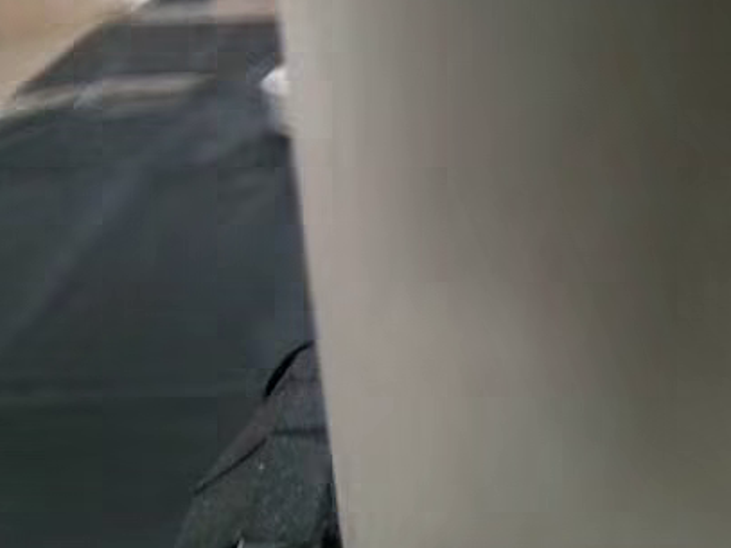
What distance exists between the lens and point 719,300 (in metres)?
0.04

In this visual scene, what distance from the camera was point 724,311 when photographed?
4.5 cm

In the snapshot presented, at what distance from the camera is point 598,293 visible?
0.05 m

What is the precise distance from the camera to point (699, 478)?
0.05 meters

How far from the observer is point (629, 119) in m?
0.04

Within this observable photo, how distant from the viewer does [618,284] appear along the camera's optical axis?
0.05 m

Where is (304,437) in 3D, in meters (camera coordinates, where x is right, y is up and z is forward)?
(-0.005, -0.015, 0.069)

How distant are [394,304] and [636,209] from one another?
1.9 centimetres

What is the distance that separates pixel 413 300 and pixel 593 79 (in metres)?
0.02

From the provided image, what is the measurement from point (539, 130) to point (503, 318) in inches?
0.54

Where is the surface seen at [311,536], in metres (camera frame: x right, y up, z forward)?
(-0.004, -0.021, 0.060)

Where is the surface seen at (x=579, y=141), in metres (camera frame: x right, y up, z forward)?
(0.013, 0.008, 0.042)

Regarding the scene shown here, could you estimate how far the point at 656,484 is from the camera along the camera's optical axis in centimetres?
5.4

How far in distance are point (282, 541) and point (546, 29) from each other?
44mm

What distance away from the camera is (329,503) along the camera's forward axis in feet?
0.20

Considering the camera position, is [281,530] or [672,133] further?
[281,530]

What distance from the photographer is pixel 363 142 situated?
0.158 ft

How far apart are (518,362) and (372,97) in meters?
0.02
